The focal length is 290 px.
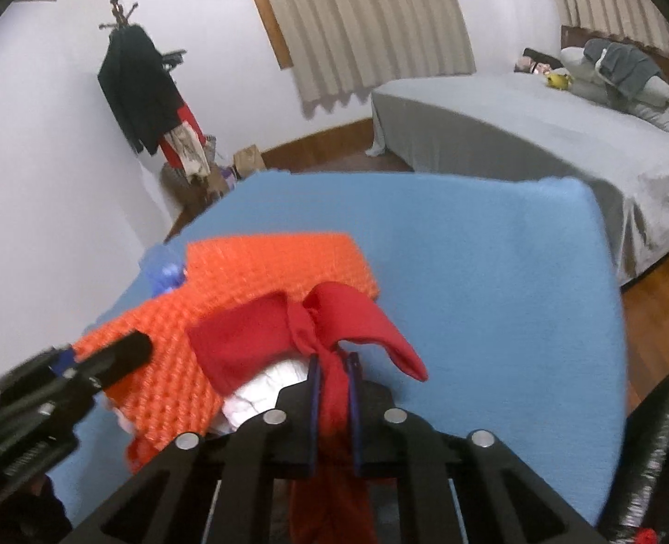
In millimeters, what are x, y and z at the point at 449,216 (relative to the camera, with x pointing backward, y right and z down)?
(-265, 114, -56)

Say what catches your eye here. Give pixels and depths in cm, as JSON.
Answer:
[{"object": "knotted red cloth strip", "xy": [314, 325], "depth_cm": 12.7}]

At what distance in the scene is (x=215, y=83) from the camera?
175.2 cm

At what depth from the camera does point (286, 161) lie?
2.27 metres

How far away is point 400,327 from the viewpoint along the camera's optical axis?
18.9 centimetres

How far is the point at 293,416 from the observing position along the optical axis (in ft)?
0.26

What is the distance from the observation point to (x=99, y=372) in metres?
0.08

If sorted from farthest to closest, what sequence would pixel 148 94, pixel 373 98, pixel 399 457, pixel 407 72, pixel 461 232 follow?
pixel 407 72 > pixel 373 98 > pixel 148 94 > pixel 461 232 > pixel 399 457

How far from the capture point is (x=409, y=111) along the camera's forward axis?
4.046 feet

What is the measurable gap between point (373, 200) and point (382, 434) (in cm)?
28.9

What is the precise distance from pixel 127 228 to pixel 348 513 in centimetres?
149.6

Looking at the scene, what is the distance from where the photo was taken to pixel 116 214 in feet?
3.44

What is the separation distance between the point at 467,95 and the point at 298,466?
4.325ft

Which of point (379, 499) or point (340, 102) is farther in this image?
point (340, 102)

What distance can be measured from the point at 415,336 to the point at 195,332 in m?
0.13

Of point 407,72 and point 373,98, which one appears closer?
point 373,98

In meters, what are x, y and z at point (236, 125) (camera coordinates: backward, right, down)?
(-2.028, -0.797, -1.215)

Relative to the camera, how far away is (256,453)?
60 millimetres
